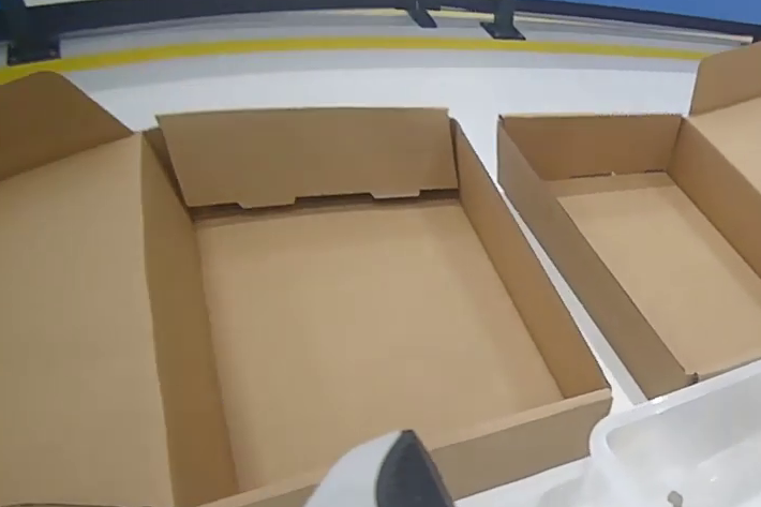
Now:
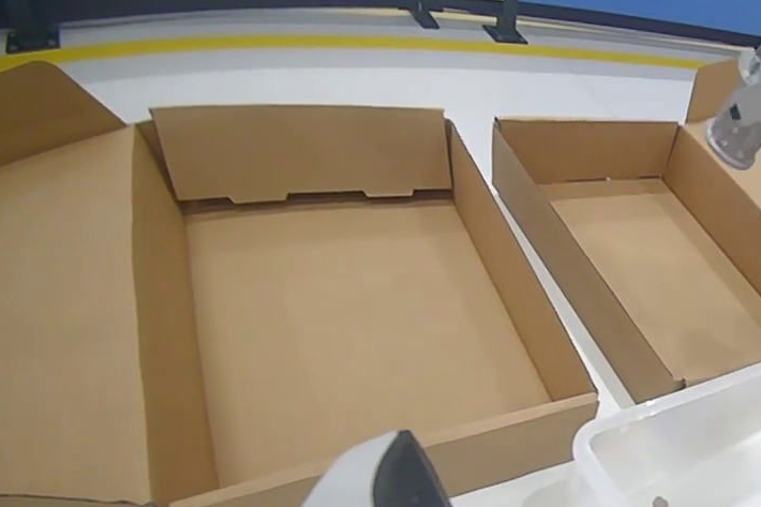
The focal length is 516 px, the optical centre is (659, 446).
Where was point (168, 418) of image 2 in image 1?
[187, 424]
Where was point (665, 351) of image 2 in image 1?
[676, 345]
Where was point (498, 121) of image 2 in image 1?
[503, 119]
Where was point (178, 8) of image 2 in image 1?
[177, 14]
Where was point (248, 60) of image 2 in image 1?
[248, 65]
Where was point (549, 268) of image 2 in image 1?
[557, 265]
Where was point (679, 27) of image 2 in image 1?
[677, 18]
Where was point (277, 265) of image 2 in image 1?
[287, 269]
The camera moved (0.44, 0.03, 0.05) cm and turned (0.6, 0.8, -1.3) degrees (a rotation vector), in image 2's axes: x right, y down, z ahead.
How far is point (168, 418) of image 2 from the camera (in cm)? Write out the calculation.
Match in image 1: (187, 424)
Lens distortion: too large to triangulate
Estimated depth ≈ 24.9 cm
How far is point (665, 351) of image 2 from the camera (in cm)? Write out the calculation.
Match in image 1: (676, 345)
Lens distortion: small
Without the rotation = (676, 345) rotated by (-0.6, -0.8, 1.3) degrees = (671, 351)
Disparity in x = 671 - 665 = 6 px, too small to triangulate
Estimated depth ≈ 45.1 cm
